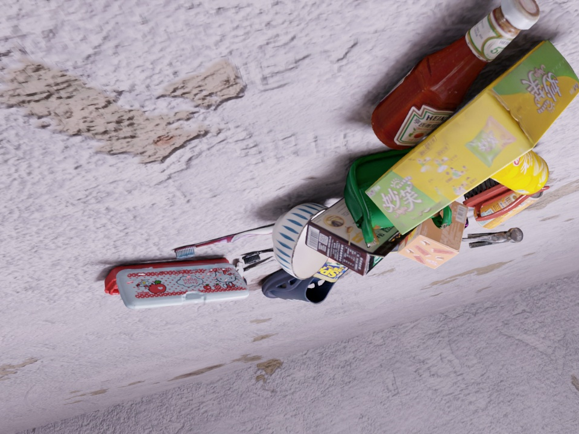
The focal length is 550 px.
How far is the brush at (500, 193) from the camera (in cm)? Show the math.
Edge pixels: (476, 220), (546, 185)
Real size across the line of sight ≈ 13.4 cm
Size in pixels = √((546 - 476)² + (220 - 185)²) = 78 px
Depth = focal length · real size / size in pixels = 550 · 13.4 / 78 = 94.5 cm
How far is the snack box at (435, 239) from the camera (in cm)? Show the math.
Edge pixels: (399, 253), (467, 208)
Real size across the line of sight ≈ 14.3 cm
Size in pixels = √((467 - 399)² + (253 - 208)²) = 82 px
Depth = focal length · real size / size in pixels = 550 · 14.3 / 82 = 95.9 cm
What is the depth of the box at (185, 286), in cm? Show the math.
Edge pixels: (104, 290), (243, 277)
Real size across the line of sight ≈ 22.9 cm
Size in pixels = √((243 - 104)² + (290 - 277)²) = 140 px
Depth = focal length · real size / size in pixels = 550 · 22.9 / 140 = 90.0 cm
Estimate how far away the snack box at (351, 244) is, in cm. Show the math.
Edge pixels: (314, 216), (385, 256)
Real size across the line of sight ≈ 11.5 cm
Size in pixels = √((385 - 314)² + (256 - 216)²) = 81 px
Depth = focal length · real size / size in pixels = 550 · 11.5 / 81 = 78.1 cm
